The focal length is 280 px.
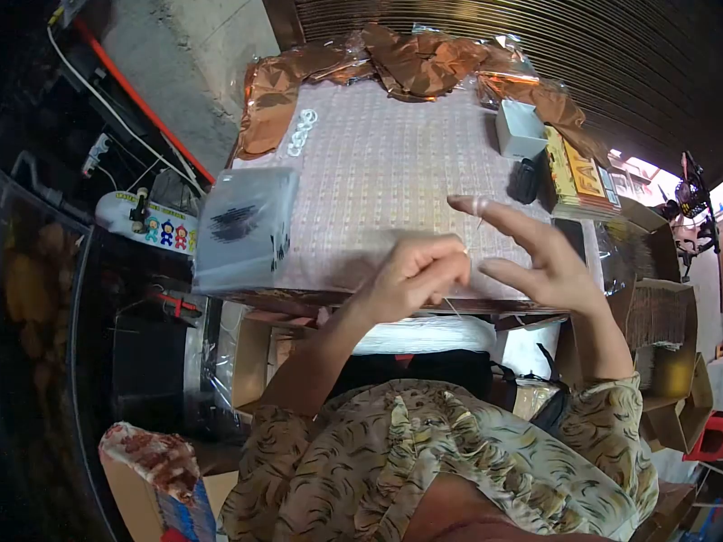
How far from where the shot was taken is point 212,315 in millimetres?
1177

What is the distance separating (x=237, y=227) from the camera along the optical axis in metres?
0.536

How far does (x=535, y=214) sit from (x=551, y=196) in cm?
6.8

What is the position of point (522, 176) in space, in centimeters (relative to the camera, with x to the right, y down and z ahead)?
(33.4, -20.0, 49.0)

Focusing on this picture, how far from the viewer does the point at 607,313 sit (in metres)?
0.201

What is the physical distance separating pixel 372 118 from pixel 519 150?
0.350m

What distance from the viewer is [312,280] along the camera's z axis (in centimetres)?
49.9

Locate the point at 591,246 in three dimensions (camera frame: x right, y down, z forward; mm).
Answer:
(469, -51, 428)

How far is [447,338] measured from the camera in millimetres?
584

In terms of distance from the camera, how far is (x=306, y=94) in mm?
661

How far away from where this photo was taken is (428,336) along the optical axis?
589mm

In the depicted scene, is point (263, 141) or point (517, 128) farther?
point (263, 141)

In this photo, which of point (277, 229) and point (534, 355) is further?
point (534, 355)

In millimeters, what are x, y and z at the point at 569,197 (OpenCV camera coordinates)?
(396, -143, 411)

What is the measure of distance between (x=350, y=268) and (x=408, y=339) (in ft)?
0.723

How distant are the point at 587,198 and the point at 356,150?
502mm

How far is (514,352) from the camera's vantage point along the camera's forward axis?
2.966 ft

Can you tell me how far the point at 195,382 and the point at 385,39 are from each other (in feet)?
4.982

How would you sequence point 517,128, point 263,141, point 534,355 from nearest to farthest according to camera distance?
1. point 517,128
2. point 263,141
3. point 534,355

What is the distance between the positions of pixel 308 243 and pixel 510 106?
53.0 centimetres

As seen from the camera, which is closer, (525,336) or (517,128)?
(517,128)

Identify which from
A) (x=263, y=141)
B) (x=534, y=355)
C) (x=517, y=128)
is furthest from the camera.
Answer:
(x=534, y=355)

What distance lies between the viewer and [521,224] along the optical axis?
0.706 ft
